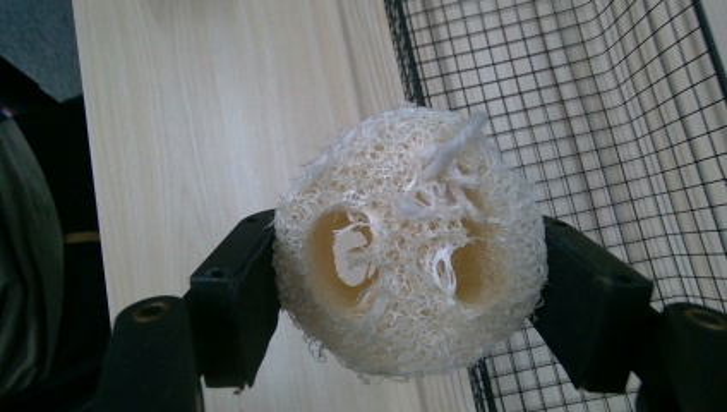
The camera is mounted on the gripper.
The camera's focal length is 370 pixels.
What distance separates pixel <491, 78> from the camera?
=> approx. 0.268 m
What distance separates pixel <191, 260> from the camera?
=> approx. 0.269 m
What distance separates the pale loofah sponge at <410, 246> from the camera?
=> approx. 0.068 m
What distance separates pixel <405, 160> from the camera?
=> approx. 0.068 m
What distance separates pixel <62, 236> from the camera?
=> approx. 0.375 m
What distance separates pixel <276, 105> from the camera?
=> approx. 0.279 m
